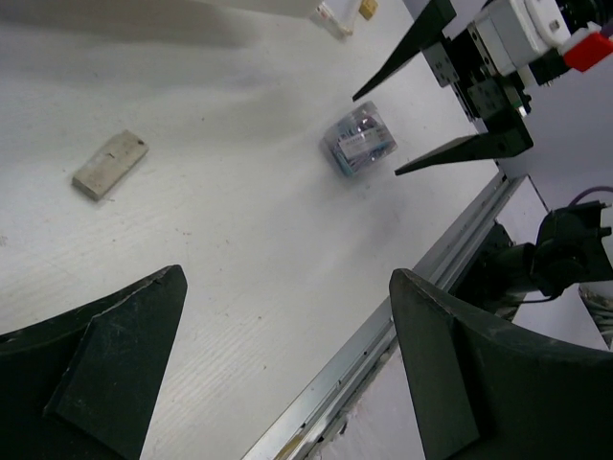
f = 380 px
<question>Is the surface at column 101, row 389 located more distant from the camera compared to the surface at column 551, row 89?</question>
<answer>Nope</answer>
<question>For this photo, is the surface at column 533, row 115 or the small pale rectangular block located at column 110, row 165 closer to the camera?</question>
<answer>The small pale rectangular block located at column 110, row 165 is nearer the lens.</answer>
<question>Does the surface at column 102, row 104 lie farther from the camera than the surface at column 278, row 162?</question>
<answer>Nope</answer>
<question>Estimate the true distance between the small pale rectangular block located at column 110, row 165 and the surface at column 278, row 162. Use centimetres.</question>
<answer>Roughly 15.1 centimetres in a straight line.</answer>
